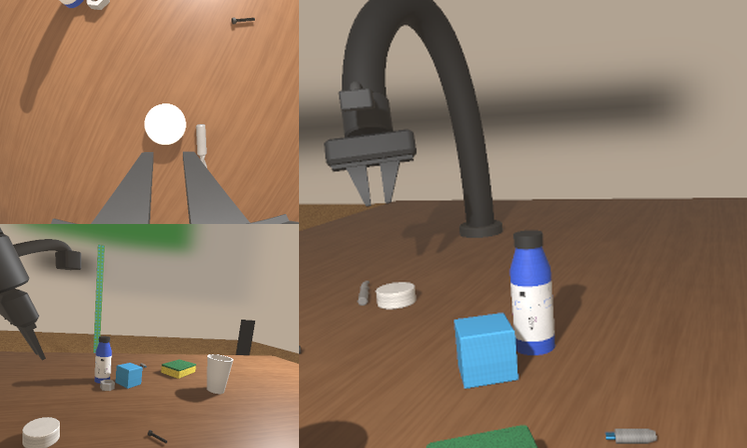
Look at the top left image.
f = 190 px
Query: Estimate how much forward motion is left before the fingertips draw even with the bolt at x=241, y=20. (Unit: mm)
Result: 177 millimetres
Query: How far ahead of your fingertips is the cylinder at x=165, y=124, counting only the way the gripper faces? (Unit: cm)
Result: 10.6 centimetres
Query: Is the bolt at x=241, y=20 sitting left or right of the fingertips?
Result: right
